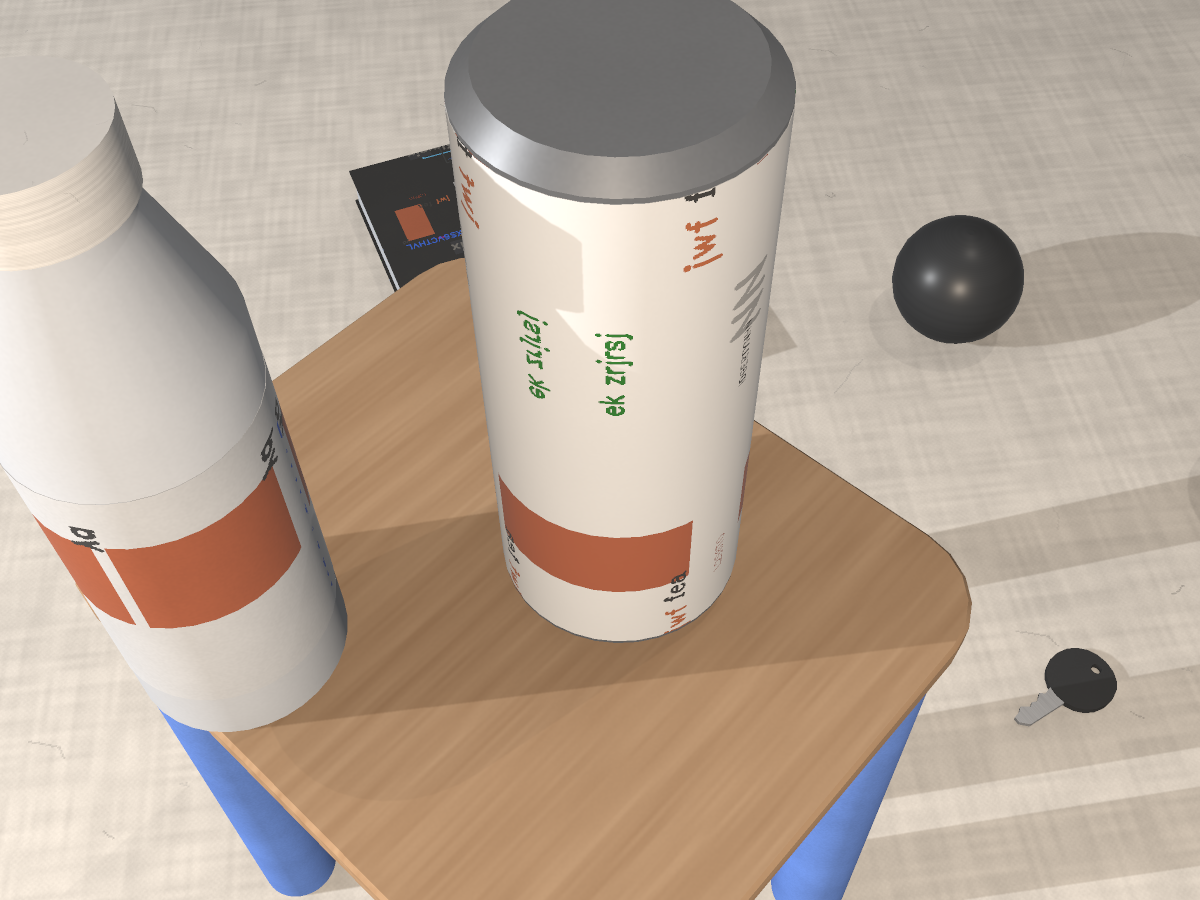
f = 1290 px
Comparing the ball at (958, 279) and the bottle at (150, 421), the more distant object is the ball.
The range from the camera to the key at (1072, 686) is 49.5cm.
The image puts the can at (620, 291) at a depth of 19.3cm.
Seen from the camera, the point at (207, 429) lies at a depth of 20.4cm.
Along the camera's viewing axis, the point at (516, 665) is 28.1cm out.
As the crow flies, the key at (1072, 686) to the ball at (958, 279) is 18.0cm.
When the point at (388, 241) and the point at (1063, 653) are compared by camera distance, the farther is the point at (388, 241).
